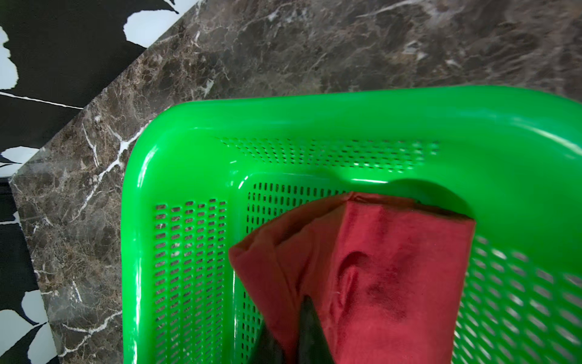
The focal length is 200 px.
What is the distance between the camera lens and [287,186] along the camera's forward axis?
0.19 metres

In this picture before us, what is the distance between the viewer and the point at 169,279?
168 millimetres

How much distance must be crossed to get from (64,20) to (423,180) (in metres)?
0.37

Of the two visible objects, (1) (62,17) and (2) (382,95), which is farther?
(1) (62,17)

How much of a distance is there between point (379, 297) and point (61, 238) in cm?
51.8

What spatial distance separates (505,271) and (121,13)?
1.292 ft

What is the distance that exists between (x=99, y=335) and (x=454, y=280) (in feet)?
1.69

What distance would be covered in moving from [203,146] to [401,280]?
17.2cm

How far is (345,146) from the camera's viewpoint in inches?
4.64

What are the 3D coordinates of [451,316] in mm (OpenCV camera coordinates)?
(114, 85, 142)

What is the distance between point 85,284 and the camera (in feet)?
1.15

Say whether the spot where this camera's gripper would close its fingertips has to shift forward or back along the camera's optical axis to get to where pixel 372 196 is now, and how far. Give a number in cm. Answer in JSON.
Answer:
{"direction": "forward", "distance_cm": 6.3}

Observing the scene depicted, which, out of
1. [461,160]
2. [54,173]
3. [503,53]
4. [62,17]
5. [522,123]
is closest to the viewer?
[522,123]

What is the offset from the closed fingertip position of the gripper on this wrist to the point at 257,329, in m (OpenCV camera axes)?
(-0.033, 0.090, 0.119)

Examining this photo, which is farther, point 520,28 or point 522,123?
point 520,28

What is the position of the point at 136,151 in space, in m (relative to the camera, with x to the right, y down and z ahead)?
(-0.103, -0.022, 0.138)

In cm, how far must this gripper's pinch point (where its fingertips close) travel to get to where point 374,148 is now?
8.6

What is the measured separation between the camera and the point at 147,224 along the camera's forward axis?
149 millimetres

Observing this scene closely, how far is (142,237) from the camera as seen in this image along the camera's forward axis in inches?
5.80

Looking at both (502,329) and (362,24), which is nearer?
(502,329)

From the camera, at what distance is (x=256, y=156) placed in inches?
6.87

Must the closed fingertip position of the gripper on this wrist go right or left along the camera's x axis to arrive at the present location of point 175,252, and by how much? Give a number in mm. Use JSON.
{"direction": "left", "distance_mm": 94}

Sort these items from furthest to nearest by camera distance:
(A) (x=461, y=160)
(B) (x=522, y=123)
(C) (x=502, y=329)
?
(C) (x=502, y=329), (A) (x=461, y=160), (B) (x=522, y=123)

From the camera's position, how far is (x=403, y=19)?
0.16m

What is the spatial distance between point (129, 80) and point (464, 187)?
378 millimetres

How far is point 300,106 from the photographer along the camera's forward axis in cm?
9.8

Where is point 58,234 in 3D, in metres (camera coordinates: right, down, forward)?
(-0.414, 0.081, 0.367)
